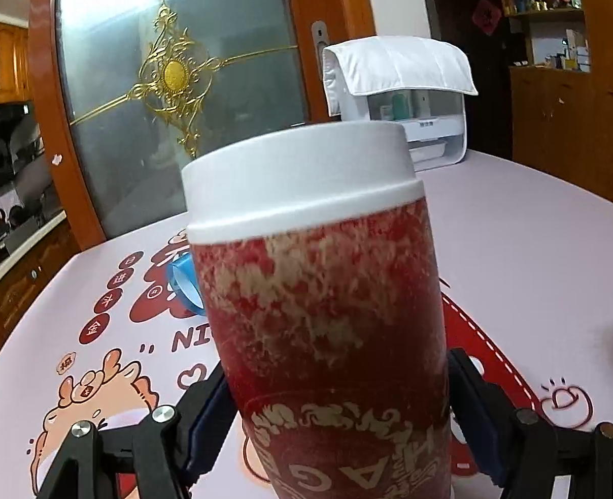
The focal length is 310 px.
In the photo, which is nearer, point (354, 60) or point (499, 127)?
point (354, 60)

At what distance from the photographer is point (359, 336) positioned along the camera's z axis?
68mm

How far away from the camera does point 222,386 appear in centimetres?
9.1

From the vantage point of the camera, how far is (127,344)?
30.6 centimetres

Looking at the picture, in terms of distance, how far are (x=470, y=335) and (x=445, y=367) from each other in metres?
0.17

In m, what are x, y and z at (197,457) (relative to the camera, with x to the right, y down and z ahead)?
(-0.031, 0.054, 0.066)

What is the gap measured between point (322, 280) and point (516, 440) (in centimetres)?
6.8

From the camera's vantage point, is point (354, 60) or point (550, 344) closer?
point (550, 344)

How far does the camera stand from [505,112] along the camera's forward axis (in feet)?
6.82

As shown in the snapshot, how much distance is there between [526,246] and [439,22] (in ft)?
10.63

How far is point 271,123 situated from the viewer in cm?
72.2

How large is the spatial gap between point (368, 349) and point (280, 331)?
0.068ft

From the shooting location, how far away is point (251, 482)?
155mm

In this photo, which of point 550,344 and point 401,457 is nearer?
point 401,457

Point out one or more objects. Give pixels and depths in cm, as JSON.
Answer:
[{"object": "red paper cup", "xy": [329, 323], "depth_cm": 6.6}]

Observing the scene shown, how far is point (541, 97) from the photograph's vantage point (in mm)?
1428

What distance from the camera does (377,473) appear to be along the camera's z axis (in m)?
0.07

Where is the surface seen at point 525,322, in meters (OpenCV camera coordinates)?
(0.187, 0.061, 0.215)
